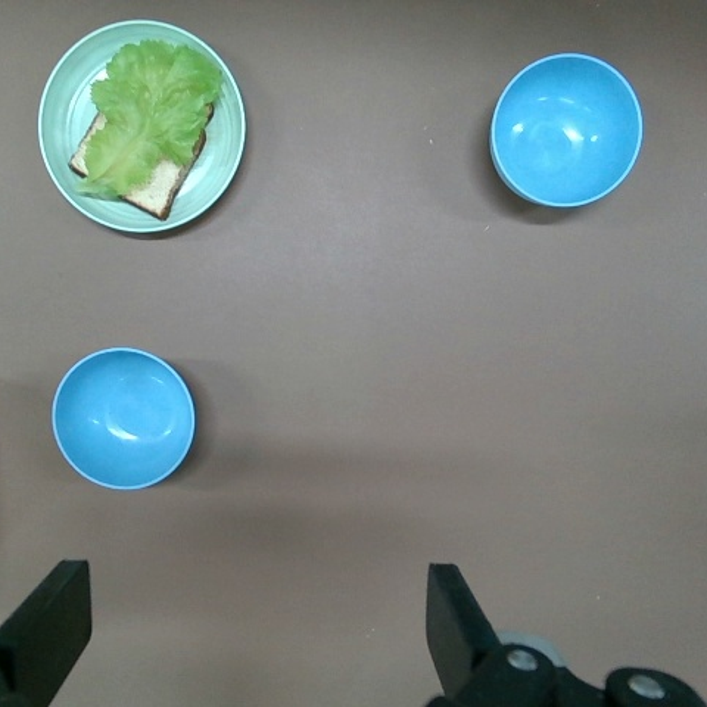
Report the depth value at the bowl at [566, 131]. 549 mm
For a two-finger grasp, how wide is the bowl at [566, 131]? 130 mm
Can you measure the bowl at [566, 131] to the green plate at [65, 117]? 489 mm
